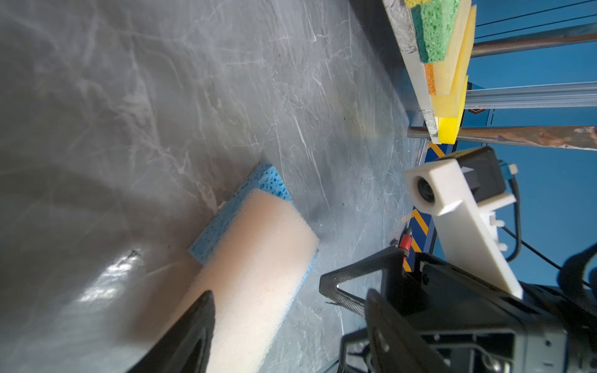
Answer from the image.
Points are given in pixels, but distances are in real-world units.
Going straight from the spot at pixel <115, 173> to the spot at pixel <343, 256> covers 0.293 m.
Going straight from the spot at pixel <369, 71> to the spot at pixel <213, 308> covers 0.295 m.
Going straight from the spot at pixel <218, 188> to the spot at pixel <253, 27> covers 0.101 m.
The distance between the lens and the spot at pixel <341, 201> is 0.276 m.
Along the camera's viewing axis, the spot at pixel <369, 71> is 0.273 m out.
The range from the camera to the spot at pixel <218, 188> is 0.136 m.
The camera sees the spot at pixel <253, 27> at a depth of 0.136 m.
